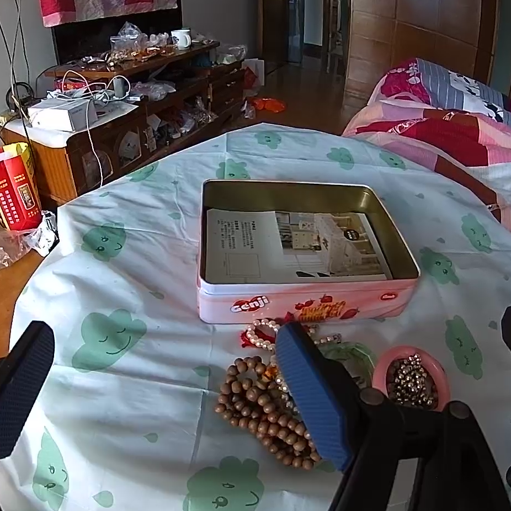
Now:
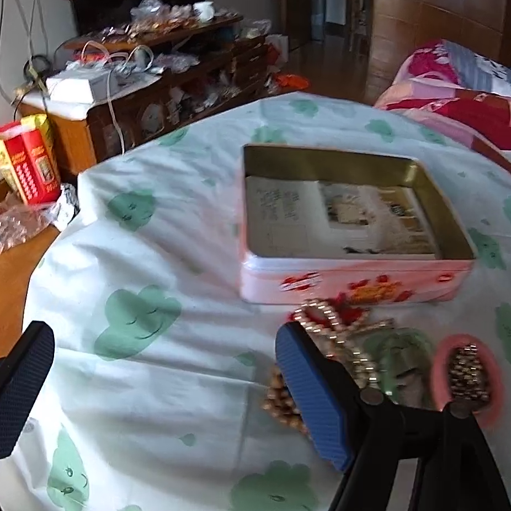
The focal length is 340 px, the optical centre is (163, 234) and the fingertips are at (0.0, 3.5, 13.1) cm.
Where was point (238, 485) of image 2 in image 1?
[195, 476]
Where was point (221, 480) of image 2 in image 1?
[180, 471]
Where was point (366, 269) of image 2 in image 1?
[312, 290]
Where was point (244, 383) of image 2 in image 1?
[199, 391]
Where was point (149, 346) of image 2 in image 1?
[119, 360]
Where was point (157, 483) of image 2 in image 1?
[126, 474]
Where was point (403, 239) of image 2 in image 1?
[354, 261]
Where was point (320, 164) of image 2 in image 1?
[277, 195]
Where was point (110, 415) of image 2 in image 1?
[85, 418]
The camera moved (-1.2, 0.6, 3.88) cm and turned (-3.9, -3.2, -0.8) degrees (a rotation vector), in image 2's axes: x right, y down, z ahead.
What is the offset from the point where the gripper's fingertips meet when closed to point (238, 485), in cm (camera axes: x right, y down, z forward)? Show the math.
In image 1: (195, 476)
Lens distortion: too large to triangulate
Depth by eye ≈ 13.7 cm
Right of the camera ≈ 3.8 cm
Down from the camera ≈ 13.0 cm
From the fingertips = (right, down, depth) - fingertips = (3.8, 13.0, 13.7) - (0.0, 3.5, 13.1) = (3.8, 9.5, 0.6) cm
Is that point where the fingertips would close? no
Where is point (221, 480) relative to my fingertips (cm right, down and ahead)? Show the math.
In image 1: (180, 471)
Lens distortion: large, but it mostly cancels out here
With the camera's turn undone = (180, 471) rotated by (3.9, 3.2, 0.8) degrees = (195, 439)
Shift in y = 439 - 480 = -41 px
Pixels from centre = 439 - 234 = 205 px
Depth = (focal length · move down - pixels from centre · move ahead) / shift = (340 · 0.6 - 205 · 3.88) / (-41) = (204 - 795.4) / (-41) = -591.4 / (-41) = 14.4 cm
Right of the camera ≈ 3.1 cm
Down from the camera ≈ 13.1 cm
From the fingertips = (right, down, depth) - fingertips = (3.1, 13.1, 14.4) - (0.0, 3.5, 13.1) = (3.1, 9.6, 1.3) cm
Is that point where the fingertips would close? no
